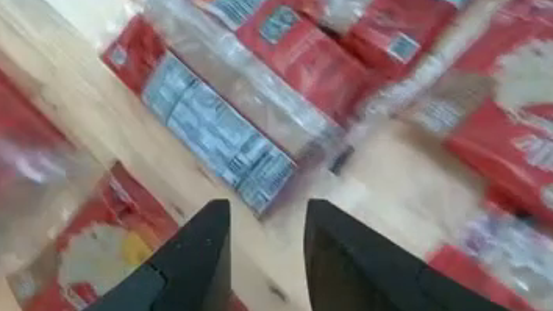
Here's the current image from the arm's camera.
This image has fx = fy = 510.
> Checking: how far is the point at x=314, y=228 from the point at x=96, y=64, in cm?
Best guess: 30.2 centimetres.
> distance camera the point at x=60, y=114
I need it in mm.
347 millimetres from the camera.
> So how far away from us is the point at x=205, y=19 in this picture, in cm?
Close to 29.9 centimetres.
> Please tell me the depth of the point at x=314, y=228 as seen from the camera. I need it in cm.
Around 9.6 centimetres.
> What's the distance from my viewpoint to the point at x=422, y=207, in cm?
26.5 centimetres or so.
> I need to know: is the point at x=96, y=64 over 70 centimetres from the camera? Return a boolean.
false
